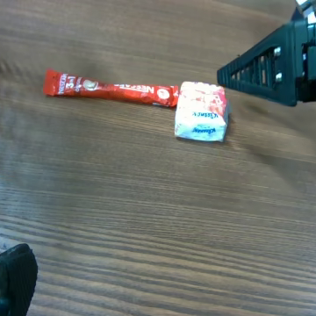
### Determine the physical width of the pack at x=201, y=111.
Approximately 5.9 cm.

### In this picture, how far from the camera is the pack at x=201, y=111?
Approximately 30.2 cm.

